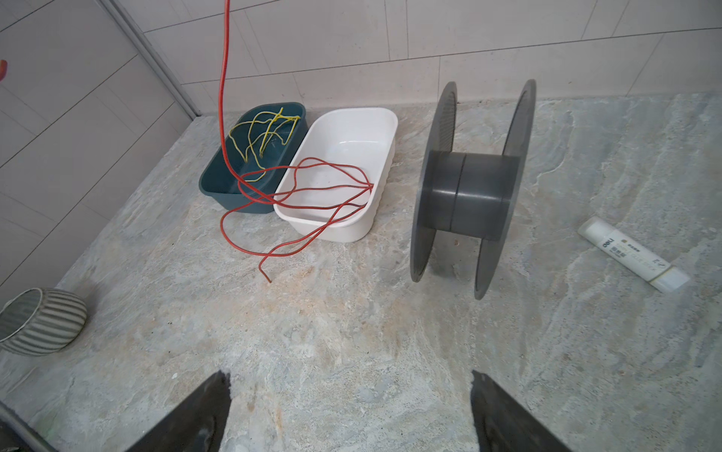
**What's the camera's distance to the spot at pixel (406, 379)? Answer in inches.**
11.5 inches

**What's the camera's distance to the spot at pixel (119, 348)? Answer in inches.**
16.3 inches

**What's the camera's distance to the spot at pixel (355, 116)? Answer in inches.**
18.7 inches

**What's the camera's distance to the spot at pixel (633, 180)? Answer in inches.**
13.5 inches

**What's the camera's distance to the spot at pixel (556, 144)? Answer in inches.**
15.8 inches

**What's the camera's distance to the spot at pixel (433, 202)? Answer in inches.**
9.8 inches

